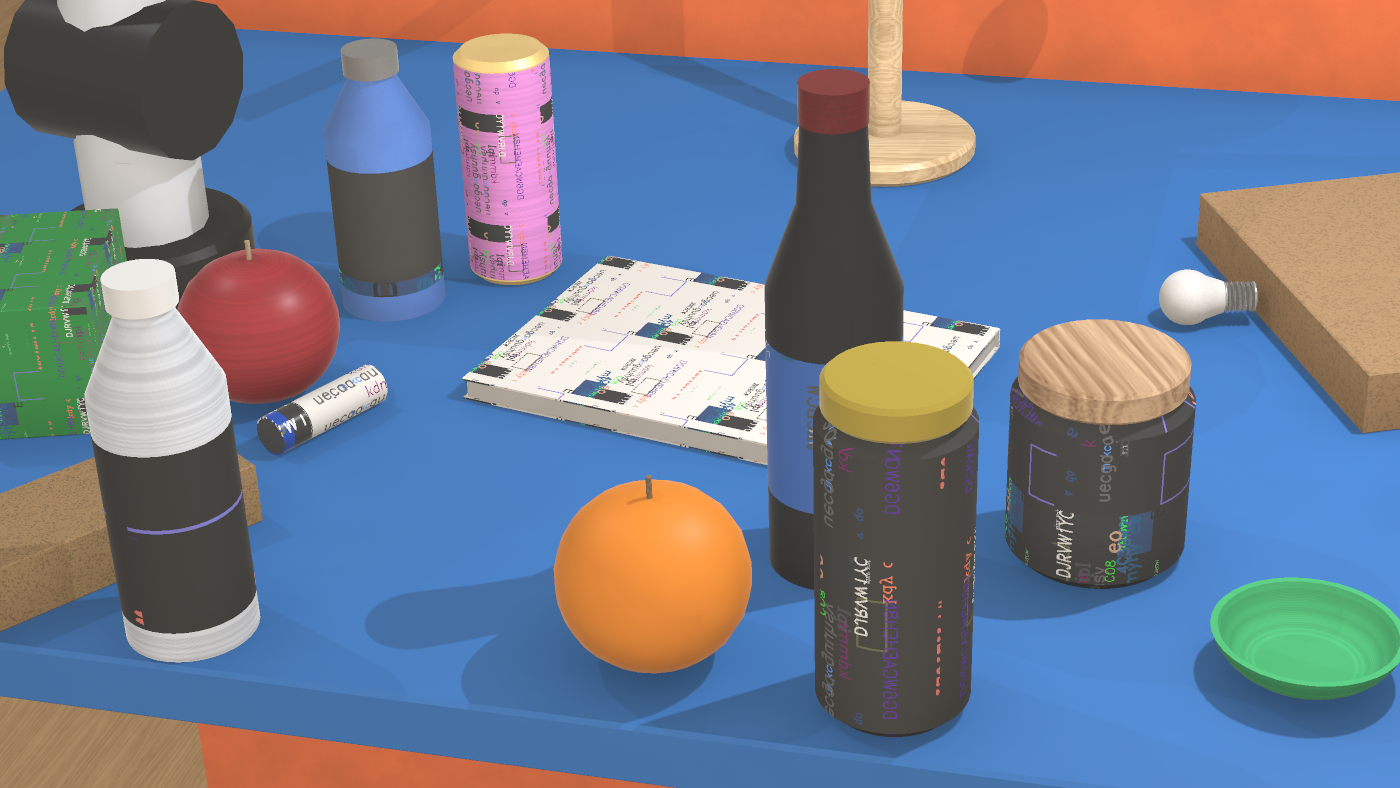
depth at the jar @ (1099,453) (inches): 40
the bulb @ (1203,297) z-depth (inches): 50
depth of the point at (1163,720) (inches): 38
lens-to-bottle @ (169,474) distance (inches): 39
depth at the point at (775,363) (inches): 40
